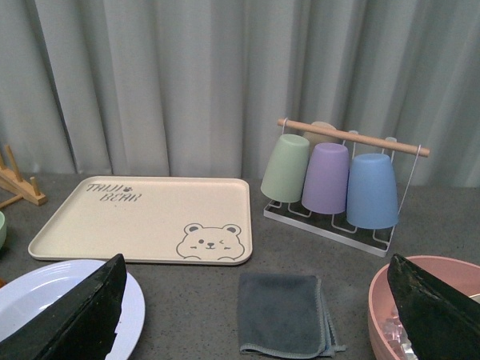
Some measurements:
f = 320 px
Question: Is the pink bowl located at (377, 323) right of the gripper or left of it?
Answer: For alignment with the pink bowl, the direction of travel is right.

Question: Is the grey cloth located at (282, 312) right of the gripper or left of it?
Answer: For alignment with the grey cloth, the direction of travel is right.

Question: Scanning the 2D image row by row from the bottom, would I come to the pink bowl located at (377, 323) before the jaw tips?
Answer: Yes.

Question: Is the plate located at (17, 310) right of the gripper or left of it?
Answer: For alignment with the plate, the direction of travel is left.

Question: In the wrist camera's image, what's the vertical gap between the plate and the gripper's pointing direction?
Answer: The vertical component of the plate's offset from the gripper axis, in the wrist image, is 27.3cm down.

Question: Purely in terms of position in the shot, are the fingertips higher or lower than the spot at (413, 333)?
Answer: In the shot, the fingertips appear higher than the spot at (413, 333).

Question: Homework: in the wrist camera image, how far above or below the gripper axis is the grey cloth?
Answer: In the tool frame, the up-or-down offset from the tool line to the grey cloth is 28.9cm down.

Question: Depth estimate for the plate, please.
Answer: From where the picture was taken, the plate is about 41.1cm away.

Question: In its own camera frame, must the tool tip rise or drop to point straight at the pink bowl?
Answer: To face the pink bowl head-on, the arm should shift in its camera frame down.

